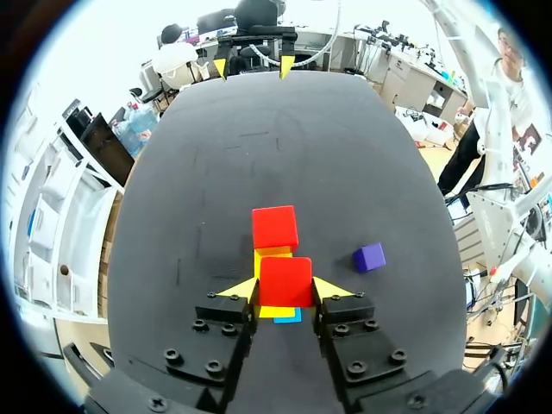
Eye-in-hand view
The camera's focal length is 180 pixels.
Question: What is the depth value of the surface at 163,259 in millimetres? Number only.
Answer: 229

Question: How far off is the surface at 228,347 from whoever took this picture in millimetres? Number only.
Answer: 51

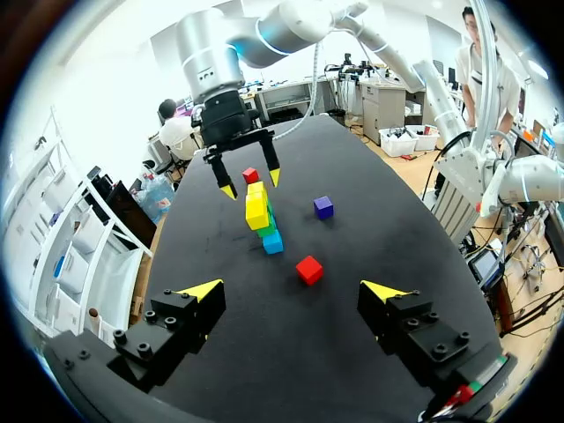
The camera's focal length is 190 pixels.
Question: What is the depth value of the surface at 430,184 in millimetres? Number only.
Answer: 1376

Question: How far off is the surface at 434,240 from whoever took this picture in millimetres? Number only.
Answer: 281

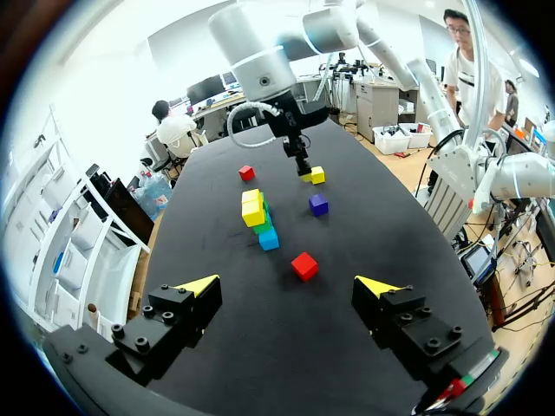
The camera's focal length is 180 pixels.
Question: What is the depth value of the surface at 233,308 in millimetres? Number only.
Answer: 269

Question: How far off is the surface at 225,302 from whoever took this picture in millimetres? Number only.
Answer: 279

